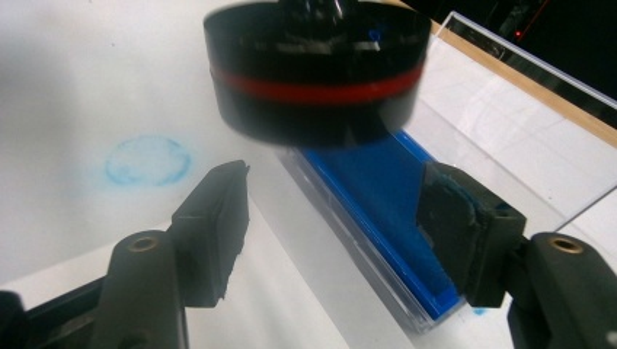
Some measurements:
Give me the depth of the spot at x=383, y=153. Measure in mm. -> ~218 mm
Give me the depth of the spot at x=306, y=117. Measure in mm. -> ~59 mm
Let me know the depth of the spot at x=160, y=211. Measure in mm. -> ~175 mm
Can you measure the spot at x=306, y=117 to the spot at x=456, y=175? Measure in mm. -> ~53 mm
Estimate how far from the lens the spot at x=456, y=175 is. Measure in mm. -> ~89 mm
What is the depth value of the spot at x=293, y=160? Measure in mm. -> ~216 mm
Looking at this photo, what's the depth of the spot at x=136, y=93? Measure in mm. -> ~239 mm
How much distance separates the camera from the spot at x=35, y=105? Measure in mm. -> ~213 mm
